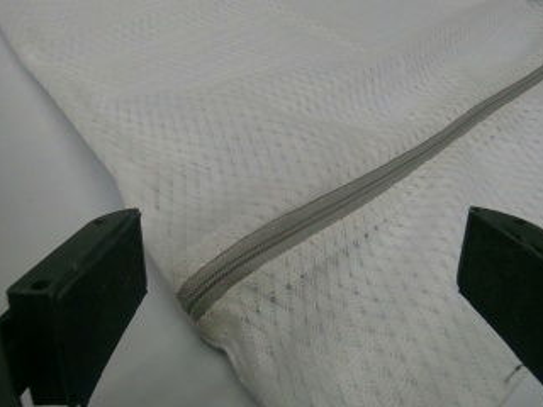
(1) So how far away from us is the spot at 133,292 in this picture?
Solution: 0.086 m.
(2) For this image, determine the depth of the spot at 267,124.
Solution: 0.199 m.
(3) Of the spot at 121,24 and the spot at 350,207, which one is farther from the camera?
Solution: The spot at 121,24.
